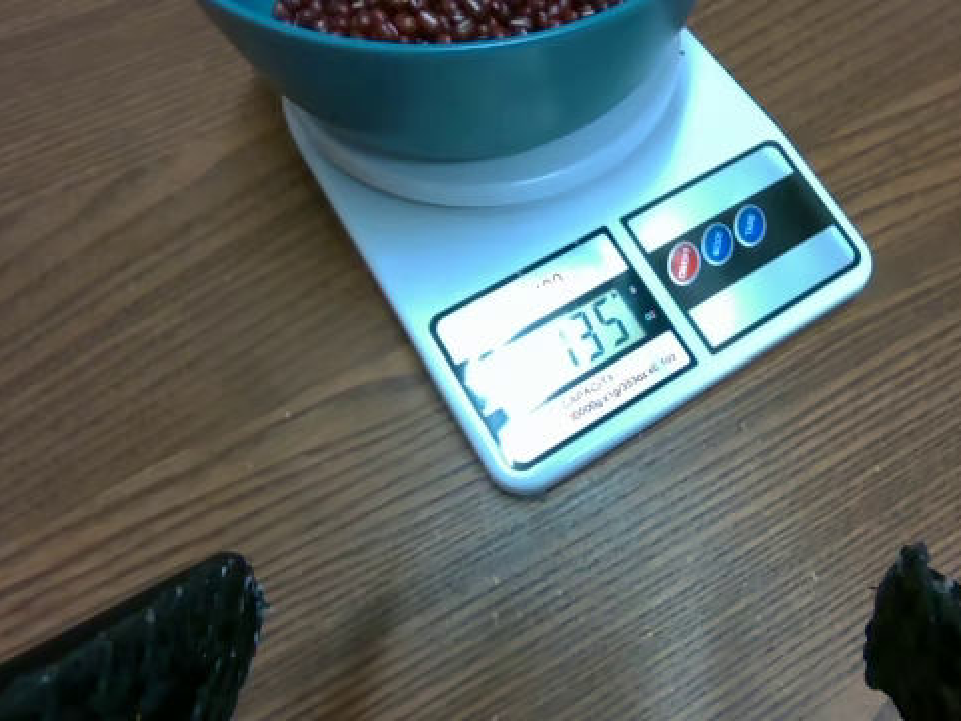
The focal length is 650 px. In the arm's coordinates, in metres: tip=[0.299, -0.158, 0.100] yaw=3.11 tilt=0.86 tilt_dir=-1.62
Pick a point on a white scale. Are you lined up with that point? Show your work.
White scale: pixel (603, 263)
Spot straight below the gripper: (562, 616)
Offset right in the image ≈ 0.011 m
Offset up in the image ≈ 0.108 m
Image right, in the arm's axes = (cos(yaw), sin(yaw)) = (cos(3.11), sin(3.11)) = (-1.000, 0.032)
Image up, in the arm's axes = (-sin(yaw), cos(yaw)) = (-0.032, -1.000)
Move = offset right · image right + offset up · image up = 0.011 · (-1.000, 0.032) + 0.108 · (-0.032, -1.000) = (-0.014, -0.108) m
Target = tip + move = (0.299, -0.158) + (-0.014, -0.108) = (0.285, -0.266) m
Distance to move = √((-0.014)² + (-0.108)²) = 0.109 m
Lined up (within 0.02 m)? 0.109 ≥ 0.02, so no
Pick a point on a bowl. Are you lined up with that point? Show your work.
Bowl: pixel (465, 101)
Spot straight below the gripper: (562, 616)
Offset right in the image ≈ -0.028 m
Offset up in the image ≈ 0.115 m
Image right, in the arm's axes = (cos(yaw), sin(yaw)) = (cos(3.11), sin(3.11)) = (-1.000, 0.032)
Image up, in the arm's axes = (-sin(yaw), cos(yaw)) = (-0.032, -1.000)
Move = offset right · image right + offset up · image up = -0.028 · (-1.000, 0.032) + 0.115 · (-0.032, -1.000) = (0.024, -0.116) m
Target = tip + move = (0.299, -0.158) + (0.024, -0.116) = (0.323, -0.274) m
Distance to move = √(0.024² + (-0.116)²) = 0.118 m
Lined up (within 0.02 m)? 0.118 ≥ 0.02, so no
